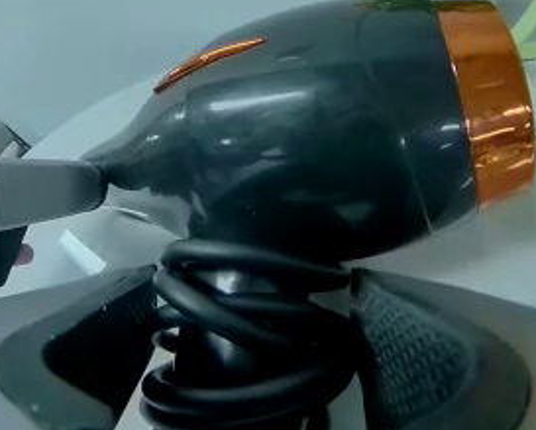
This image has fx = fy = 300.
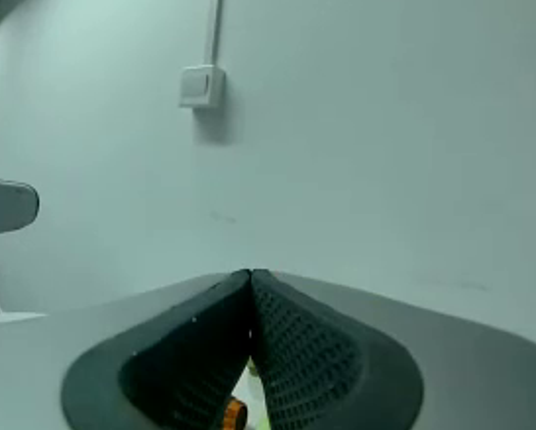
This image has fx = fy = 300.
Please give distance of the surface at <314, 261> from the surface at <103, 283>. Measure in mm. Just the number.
653
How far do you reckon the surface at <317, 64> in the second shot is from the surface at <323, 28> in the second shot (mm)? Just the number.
68
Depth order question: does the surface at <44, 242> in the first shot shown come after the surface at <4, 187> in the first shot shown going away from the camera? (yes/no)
Yes
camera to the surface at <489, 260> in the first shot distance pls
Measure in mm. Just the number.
100
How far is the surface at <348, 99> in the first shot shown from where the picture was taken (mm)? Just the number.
66
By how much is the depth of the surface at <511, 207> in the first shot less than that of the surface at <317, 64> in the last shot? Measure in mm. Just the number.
360
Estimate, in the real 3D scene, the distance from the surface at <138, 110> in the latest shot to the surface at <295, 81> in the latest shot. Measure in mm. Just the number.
441
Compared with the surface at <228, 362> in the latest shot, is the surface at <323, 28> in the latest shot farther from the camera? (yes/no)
Yes
